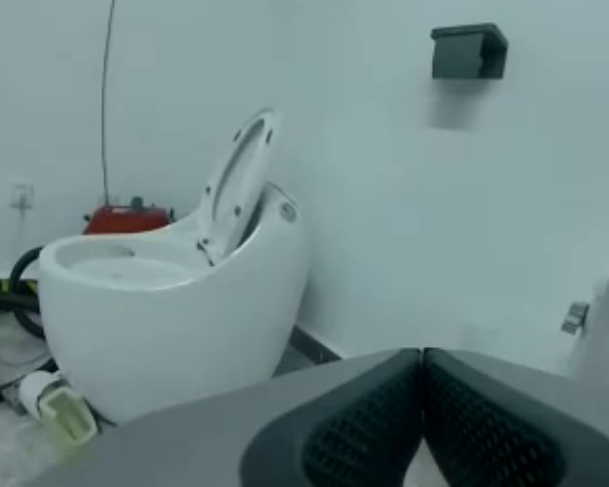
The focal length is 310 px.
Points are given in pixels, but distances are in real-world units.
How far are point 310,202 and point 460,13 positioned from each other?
2.787ft

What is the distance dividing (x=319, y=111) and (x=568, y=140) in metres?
0.92

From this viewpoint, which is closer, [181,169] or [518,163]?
[518,163]

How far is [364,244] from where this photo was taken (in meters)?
1.02

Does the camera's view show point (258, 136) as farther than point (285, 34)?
No

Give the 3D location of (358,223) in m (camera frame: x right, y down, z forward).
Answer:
(0.174, -0.064, 1.036)

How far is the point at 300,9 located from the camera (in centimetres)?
134.9

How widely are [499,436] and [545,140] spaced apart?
2.464ft

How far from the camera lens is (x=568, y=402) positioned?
0.06m

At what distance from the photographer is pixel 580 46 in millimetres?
450

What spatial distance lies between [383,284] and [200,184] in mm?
1002

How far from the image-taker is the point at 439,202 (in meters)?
0.79

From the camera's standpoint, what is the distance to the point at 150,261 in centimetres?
101.3

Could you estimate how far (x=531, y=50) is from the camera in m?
0.55

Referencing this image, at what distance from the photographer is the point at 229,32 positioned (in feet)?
4.50

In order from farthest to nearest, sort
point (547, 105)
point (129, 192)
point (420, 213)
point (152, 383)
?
point (129, 192) → point (420, 213) → point (152, 383) → point (547, 105)

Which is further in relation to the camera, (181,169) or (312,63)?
(181,169)

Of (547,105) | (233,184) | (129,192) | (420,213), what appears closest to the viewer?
(547,105)

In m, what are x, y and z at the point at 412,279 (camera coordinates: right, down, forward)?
(0.303, 0.111, 0.876)

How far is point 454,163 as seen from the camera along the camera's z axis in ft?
2.46

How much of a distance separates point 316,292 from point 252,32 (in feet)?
4.16

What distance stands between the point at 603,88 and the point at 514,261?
47.2 cm

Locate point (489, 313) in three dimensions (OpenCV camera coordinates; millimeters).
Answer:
(445, 191, 693)
